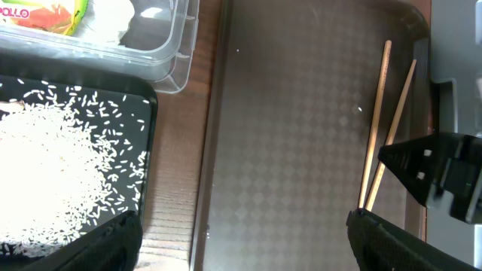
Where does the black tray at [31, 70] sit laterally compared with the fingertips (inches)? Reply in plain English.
The side offset from the fingertips to the black tray at [31, 70] works out to 7.8 inches left.

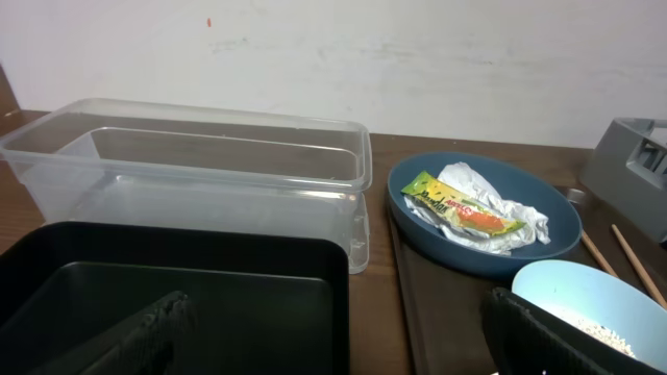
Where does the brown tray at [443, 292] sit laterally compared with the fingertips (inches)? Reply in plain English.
The side offset from the fingertips to the brown tray at [443, 292] works out to 3.9 inches right.

